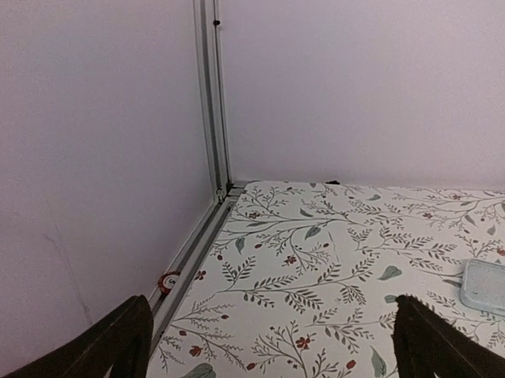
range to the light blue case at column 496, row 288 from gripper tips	0.306 metres.
